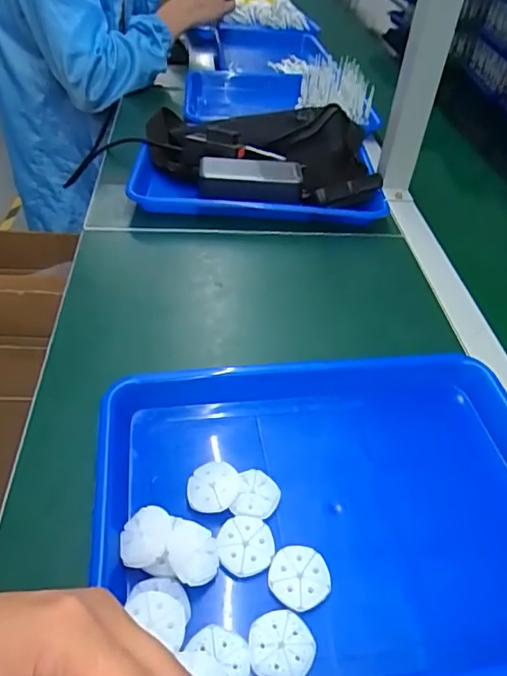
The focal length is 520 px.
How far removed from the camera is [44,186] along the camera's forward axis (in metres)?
1.14

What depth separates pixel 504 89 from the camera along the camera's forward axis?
1072 mm

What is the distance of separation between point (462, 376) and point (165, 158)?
491 mm

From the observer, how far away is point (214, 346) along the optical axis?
48.9 cm

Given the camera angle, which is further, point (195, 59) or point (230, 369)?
point (195, 59)

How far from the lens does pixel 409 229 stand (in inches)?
28.43

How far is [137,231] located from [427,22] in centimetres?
41.6

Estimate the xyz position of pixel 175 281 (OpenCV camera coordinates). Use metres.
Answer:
(-0.084, -0.062, 0.567)

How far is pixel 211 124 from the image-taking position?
76.5cm

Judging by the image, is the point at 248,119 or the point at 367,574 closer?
the point at 367,574

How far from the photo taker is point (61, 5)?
85.7cm

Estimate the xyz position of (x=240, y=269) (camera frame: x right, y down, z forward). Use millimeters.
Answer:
(-14, -77, 585)

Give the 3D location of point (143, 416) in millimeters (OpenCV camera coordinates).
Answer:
(-90, 64, 428)

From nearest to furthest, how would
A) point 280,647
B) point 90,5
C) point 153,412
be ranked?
point 280,647 < point 153,412 < point 90,5

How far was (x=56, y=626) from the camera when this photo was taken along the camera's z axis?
0.671 ft

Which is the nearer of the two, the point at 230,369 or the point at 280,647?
the point at 280,647

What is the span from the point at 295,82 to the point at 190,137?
0.44 meters

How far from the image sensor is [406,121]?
705mm

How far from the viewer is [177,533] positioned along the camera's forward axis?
0.33 metres

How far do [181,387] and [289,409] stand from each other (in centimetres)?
9.2

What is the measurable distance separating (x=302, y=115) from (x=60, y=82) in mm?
509

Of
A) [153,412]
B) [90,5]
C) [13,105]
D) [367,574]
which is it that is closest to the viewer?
[367,574]

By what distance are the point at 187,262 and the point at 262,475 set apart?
0.29 metres
